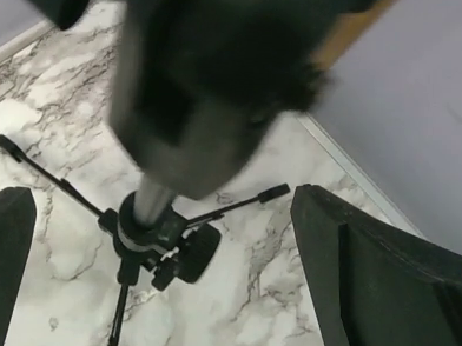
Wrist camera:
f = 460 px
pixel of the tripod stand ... (149, 235)
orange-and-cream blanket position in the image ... not found
